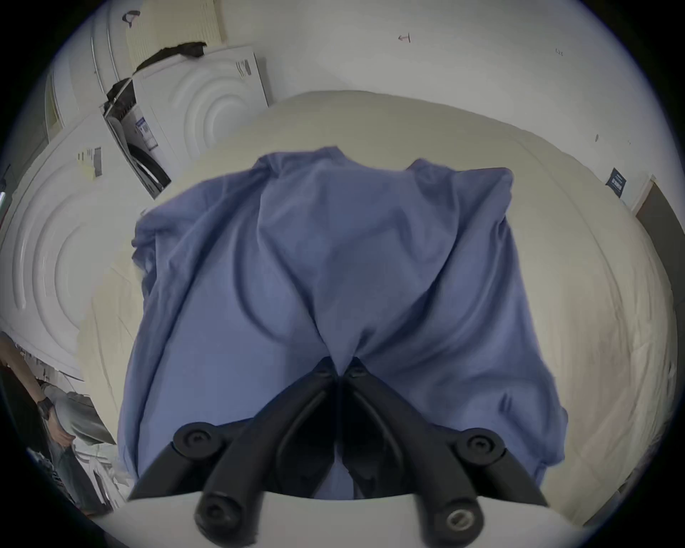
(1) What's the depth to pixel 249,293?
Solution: approximately 15.8 centimeters
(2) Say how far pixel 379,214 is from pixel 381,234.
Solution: approximately 1.7 centimeters
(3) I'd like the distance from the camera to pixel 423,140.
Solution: approximately 27.5 centimeters
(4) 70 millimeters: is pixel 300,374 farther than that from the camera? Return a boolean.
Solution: true
